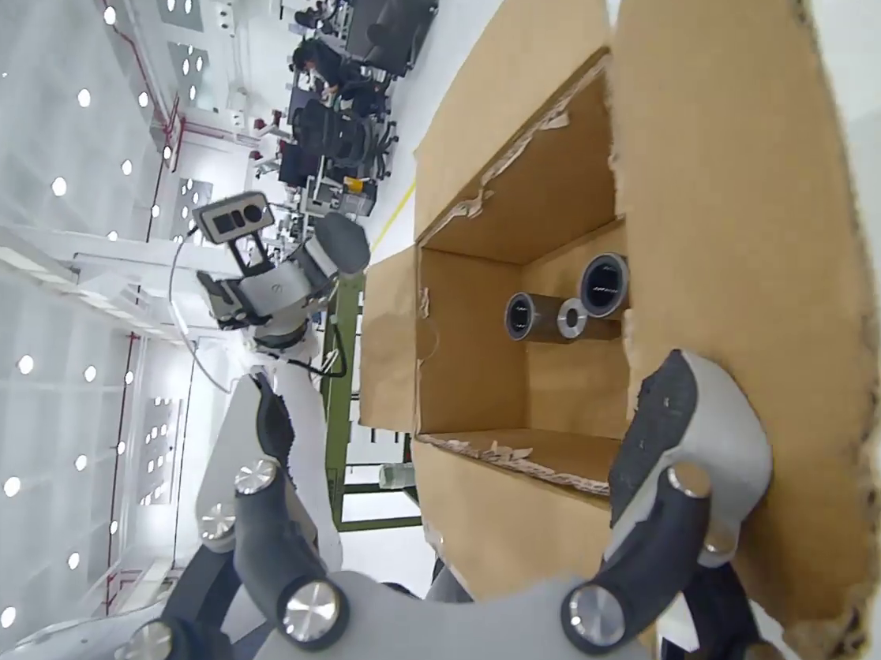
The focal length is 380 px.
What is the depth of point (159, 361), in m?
6.253
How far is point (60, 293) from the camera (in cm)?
480.7
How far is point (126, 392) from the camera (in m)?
6.069
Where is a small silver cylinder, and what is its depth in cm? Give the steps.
Pixel: (530, 318)
Edge pixels: (535, 341), (539, 294)
Span in pixels = √((539 - 535)² + (341 - 294)²) = 47 px
Real span ≈ 5.0 cm
Depth = focal length · real span / span in pixels = 380 · 5.0 / 47 = 40.4 cm
